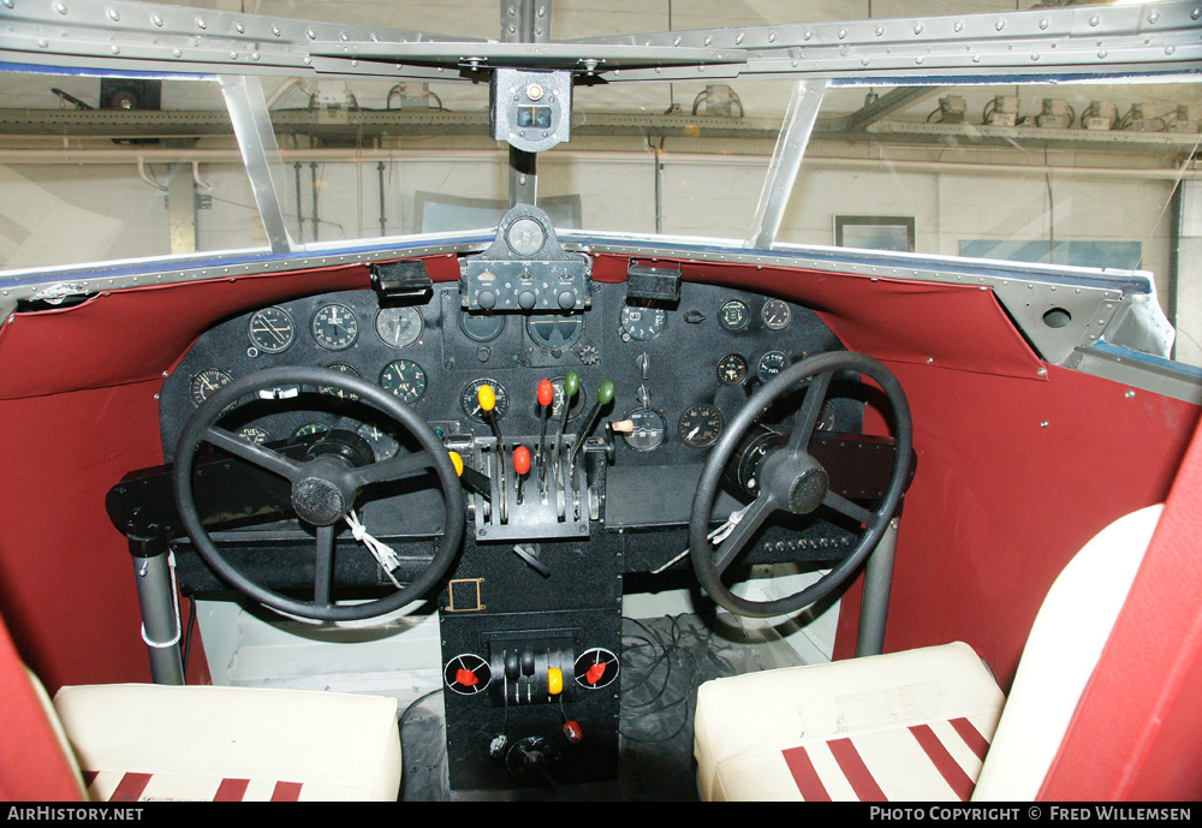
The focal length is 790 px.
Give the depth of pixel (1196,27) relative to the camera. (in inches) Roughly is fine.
32
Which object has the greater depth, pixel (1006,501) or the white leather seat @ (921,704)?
pixel (1006,501)
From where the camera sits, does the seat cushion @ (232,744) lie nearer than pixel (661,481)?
yep
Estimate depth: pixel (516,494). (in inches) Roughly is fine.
51
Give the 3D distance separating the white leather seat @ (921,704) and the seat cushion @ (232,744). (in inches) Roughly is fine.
34
